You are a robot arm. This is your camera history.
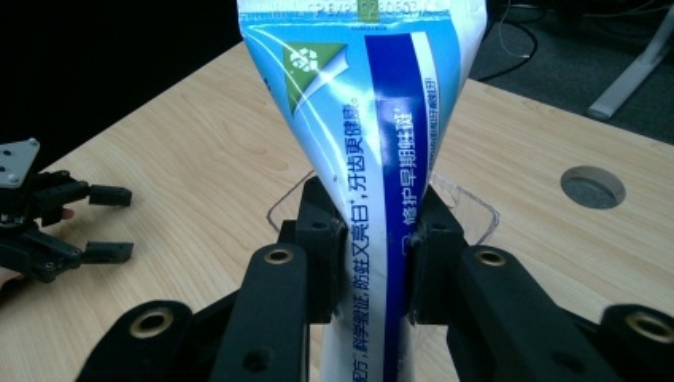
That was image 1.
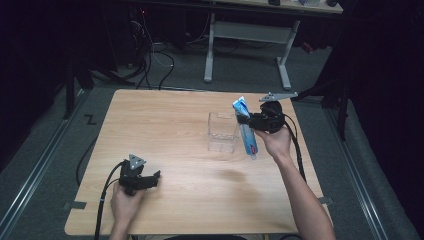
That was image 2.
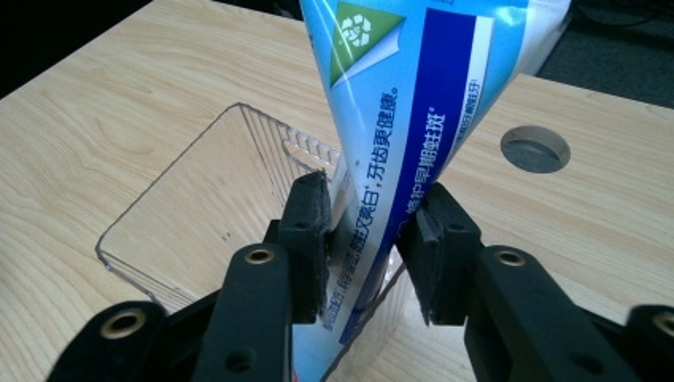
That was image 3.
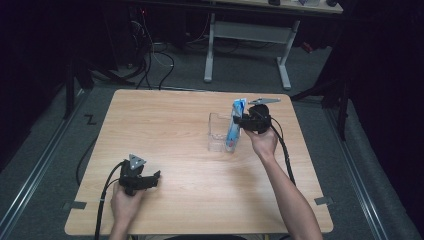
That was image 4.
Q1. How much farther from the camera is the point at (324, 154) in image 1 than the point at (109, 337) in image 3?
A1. 2.5 centimeters

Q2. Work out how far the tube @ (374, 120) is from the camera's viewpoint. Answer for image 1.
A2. 7.6 centimeters

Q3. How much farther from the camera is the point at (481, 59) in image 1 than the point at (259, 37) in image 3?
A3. 102.7 centimeters

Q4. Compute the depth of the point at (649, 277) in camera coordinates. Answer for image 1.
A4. 25.4 centimeters

